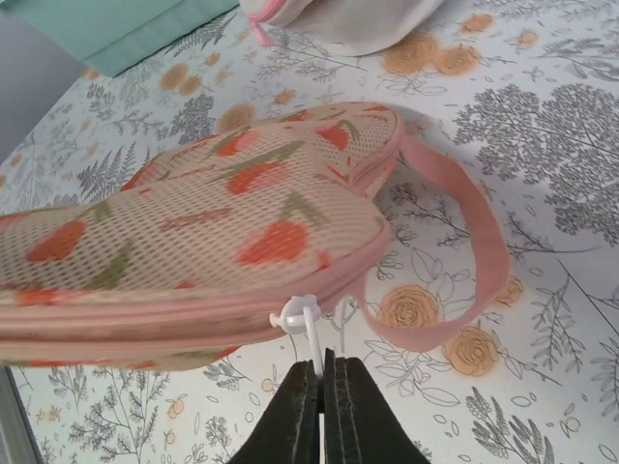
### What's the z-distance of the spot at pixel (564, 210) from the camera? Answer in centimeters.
23.6

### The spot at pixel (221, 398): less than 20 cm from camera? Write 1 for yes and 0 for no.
0

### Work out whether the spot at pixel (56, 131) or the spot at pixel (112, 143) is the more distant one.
spot at pixel (56, 131)

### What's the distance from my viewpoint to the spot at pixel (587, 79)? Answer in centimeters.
26.5

